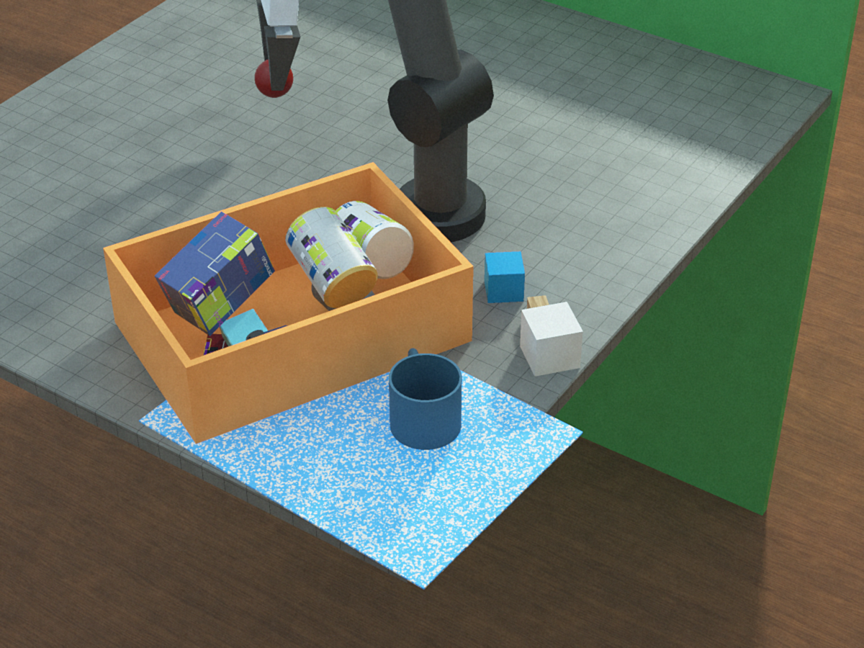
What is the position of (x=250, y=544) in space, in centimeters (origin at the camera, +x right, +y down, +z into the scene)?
(-34.1, 41.4, 311.4)

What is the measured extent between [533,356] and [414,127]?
1.165 feet

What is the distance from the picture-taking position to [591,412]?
328.1 centimetres

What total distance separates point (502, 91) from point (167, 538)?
1.12 metres

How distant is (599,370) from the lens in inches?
126.12

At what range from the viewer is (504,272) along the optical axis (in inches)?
84.40

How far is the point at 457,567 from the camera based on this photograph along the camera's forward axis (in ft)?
10.07

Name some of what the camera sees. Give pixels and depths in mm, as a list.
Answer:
- box [215,273]: 1994 mm
- can [379,237]: 2068 mm

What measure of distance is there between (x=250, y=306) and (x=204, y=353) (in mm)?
136

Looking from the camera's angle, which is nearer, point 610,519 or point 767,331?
point 767,331

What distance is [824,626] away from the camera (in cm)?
296.1

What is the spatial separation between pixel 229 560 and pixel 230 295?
1160 millimetres

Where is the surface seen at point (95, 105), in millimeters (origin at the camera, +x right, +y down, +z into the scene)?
(-515, -335, 2542)

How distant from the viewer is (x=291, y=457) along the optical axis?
6.386 ft

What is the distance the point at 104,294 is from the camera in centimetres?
218.5

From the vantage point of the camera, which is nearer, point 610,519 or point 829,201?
point 610,519

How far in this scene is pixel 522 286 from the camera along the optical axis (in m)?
2.16

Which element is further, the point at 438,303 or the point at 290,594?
the point at 290,594
